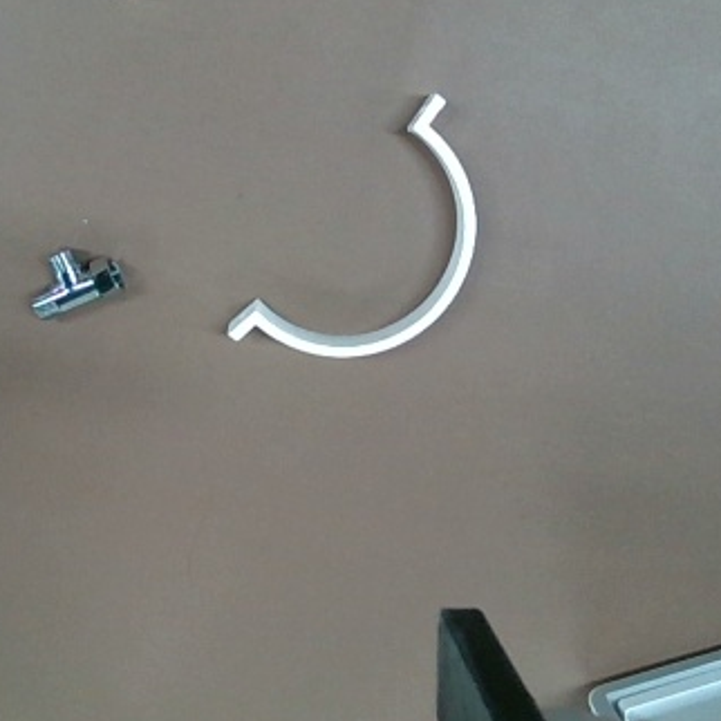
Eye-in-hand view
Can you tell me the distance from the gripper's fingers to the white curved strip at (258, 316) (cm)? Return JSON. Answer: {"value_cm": 39.4}
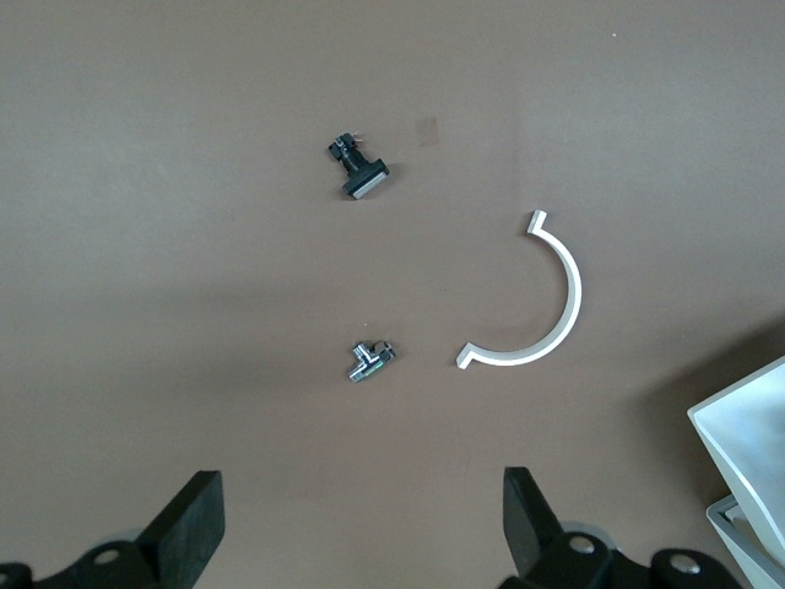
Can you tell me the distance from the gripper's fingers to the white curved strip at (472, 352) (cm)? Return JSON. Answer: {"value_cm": 39.2}
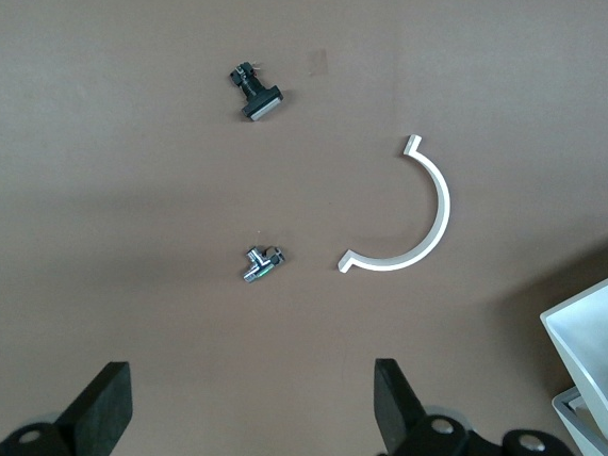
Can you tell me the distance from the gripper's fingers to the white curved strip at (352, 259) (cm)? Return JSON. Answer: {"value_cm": 38.7}
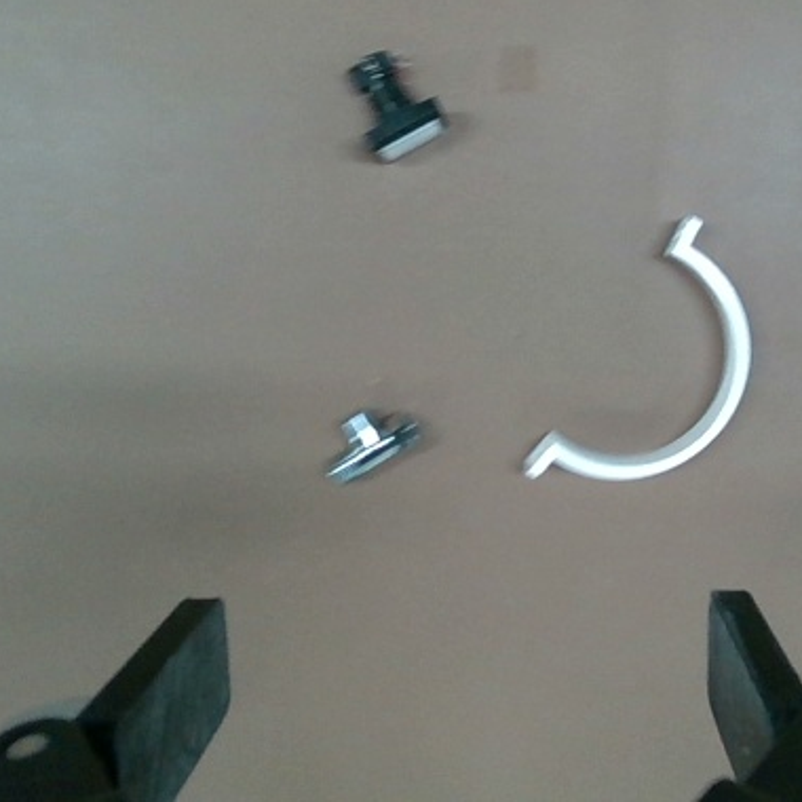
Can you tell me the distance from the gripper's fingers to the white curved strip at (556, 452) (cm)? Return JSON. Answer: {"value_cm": 37.6}
